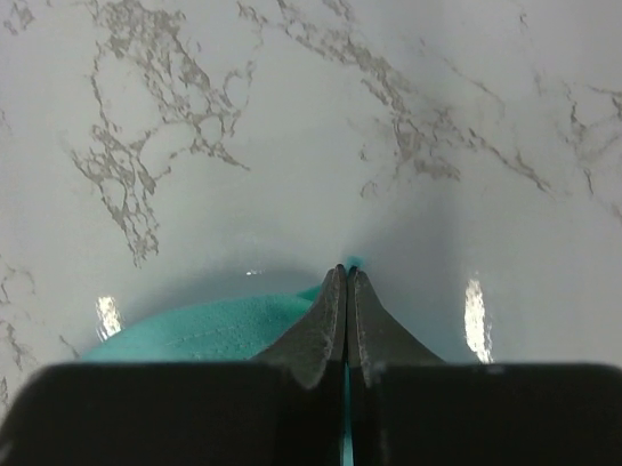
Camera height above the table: 15 centimetres
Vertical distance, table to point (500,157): 0 centimetres
